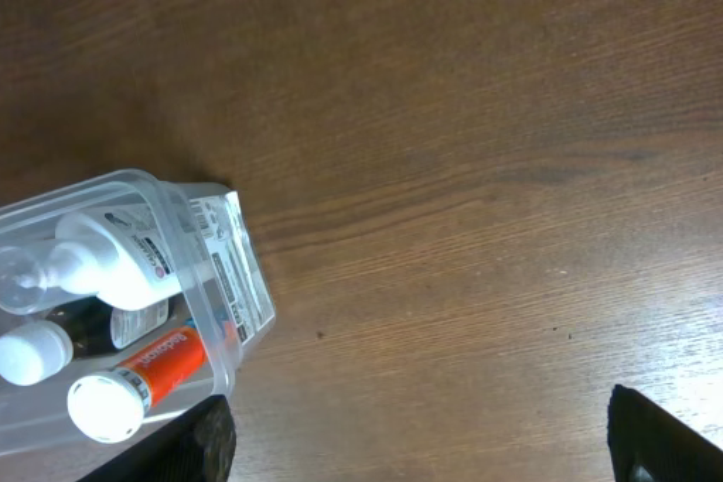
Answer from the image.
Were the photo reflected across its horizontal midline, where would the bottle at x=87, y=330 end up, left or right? left
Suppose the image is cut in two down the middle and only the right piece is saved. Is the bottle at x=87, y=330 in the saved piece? no
